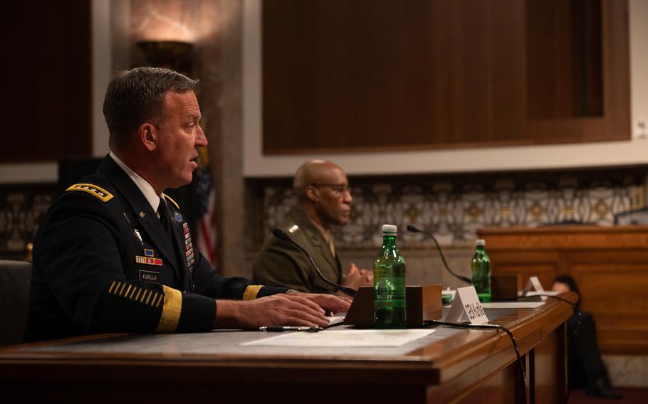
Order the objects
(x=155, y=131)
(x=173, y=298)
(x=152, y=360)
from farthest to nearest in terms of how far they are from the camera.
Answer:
(x=155, y=131)
(x=173, y=298)
(x=152, y=360)

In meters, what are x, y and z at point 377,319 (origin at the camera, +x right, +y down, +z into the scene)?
(0.12, 0.26, 3.35)

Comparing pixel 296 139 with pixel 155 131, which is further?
pixel 296 139

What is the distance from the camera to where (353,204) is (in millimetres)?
13003

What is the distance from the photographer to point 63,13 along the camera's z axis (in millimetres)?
13838

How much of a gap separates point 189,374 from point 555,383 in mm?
3986

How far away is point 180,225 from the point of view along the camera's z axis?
14.2ft

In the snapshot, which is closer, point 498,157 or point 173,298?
point 173,298

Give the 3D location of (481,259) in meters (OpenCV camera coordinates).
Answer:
(0.59, 0.22, 5.75)

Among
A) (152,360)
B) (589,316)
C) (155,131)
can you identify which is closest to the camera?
(152,360)

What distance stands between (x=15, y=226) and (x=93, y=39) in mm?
1988

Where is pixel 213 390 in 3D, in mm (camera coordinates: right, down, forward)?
(-171, 293, 2379)

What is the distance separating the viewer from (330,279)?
7354 mm

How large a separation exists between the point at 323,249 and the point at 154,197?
3.64 metres

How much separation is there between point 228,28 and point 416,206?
2215 mm

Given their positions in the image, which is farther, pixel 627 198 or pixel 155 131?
pixel 627 198

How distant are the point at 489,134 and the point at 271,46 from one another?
83.2 inches

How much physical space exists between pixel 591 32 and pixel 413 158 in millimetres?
1716

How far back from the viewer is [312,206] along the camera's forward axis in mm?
8103

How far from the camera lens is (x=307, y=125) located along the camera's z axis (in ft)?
42.0

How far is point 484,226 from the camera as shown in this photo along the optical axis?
1249 centimetres

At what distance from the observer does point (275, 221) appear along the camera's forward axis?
13.2 m

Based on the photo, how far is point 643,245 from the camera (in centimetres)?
1001
